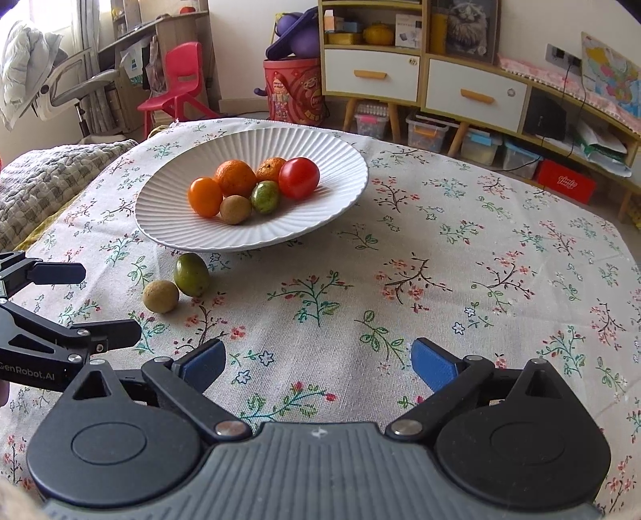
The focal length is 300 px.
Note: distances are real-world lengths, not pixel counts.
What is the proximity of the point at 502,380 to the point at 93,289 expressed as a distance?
0.966ft

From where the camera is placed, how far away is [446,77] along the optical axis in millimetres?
799

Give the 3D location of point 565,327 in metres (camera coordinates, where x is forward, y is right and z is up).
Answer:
(0.175, 0.197, -0.045)

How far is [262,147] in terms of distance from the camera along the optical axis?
0.31 metres

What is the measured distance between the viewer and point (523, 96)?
71.0 cm

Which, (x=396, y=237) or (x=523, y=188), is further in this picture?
(x=523, y=188)

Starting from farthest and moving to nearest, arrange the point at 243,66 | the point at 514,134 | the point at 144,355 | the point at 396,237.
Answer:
the point at 243,66
the point at 514,134
the point at 396,237
the point at 144,355

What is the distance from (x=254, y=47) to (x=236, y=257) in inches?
60.75

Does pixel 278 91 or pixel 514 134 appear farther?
pixel 278 91

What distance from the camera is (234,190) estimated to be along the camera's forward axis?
25.1cm

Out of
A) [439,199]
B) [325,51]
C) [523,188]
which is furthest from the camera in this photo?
[325,51]

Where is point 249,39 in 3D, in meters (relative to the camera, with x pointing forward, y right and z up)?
(1.172, -0.359, 1.218)

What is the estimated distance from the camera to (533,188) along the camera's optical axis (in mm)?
320

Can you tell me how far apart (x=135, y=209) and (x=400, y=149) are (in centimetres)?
31.8

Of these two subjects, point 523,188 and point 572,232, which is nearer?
point 572,232

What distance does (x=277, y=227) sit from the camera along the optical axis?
0.724 feet

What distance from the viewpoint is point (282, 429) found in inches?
2.13

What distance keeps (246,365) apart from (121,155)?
1.417 feet

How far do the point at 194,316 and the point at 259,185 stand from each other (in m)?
0.13

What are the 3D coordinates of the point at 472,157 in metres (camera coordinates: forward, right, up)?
(1.018, 0.617, 0.460)

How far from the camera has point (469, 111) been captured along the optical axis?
33.62 inches

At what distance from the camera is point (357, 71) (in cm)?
91.5

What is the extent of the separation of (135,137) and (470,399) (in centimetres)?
207.1
